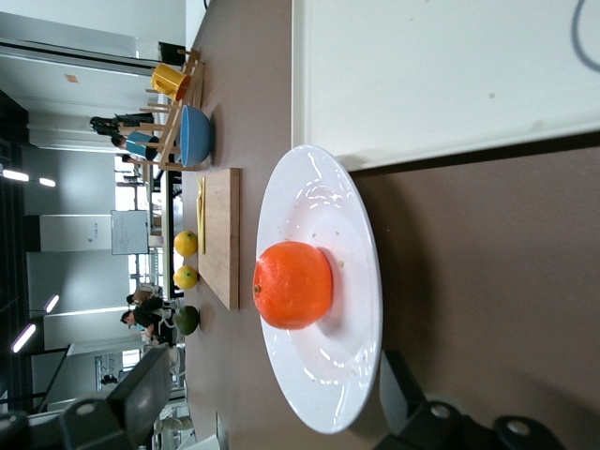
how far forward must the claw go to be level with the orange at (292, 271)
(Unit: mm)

115mm.

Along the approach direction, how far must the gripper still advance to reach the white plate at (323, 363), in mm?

120mm.

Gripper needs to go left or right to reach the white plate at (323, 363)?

Right.

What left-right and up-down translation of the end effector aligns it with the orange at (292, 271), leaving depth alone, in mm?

5mm right, 12mm up.

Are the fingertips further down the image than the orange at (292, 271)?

Yes.

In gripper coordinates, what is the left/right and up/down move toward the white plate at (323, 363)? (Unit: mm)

29mm right, 65mm down.

